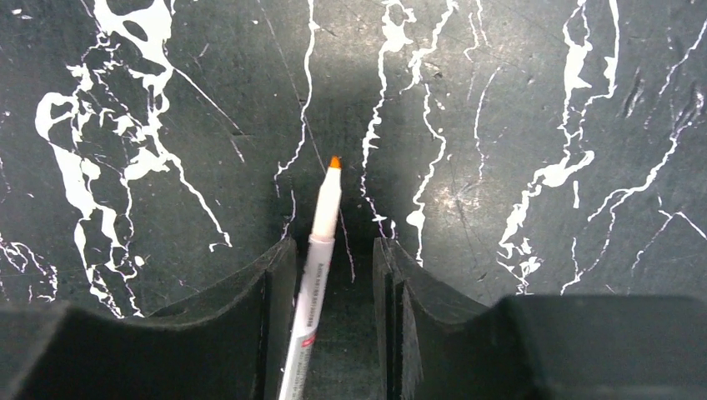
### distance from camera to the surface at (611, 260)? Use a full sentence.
The distance between the lens and the surface at (611, 260) is 0.15 m.

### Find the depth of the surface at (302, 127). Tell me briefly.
The scene depth at the surface at (302, 127) is 0.14 m.

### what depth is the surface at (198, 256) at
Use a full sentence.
Along the camera's viewing axis, the surface at (198, 256) is 0.16 m out.

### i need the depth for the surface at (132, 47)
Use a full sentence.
The z-distance from the camera to the surface at (132, 47) is 0.13 m.

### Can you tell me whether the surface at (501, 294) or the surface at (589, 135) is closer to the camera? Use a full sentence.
From the camera's viewpoint, the closer of the surface at (501, 294) and the surface at (589, 135) is the surface at (589, 135).

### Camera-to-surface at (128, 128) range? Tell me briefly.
The surface at (128, 128) is at a depth of 0.14 m.

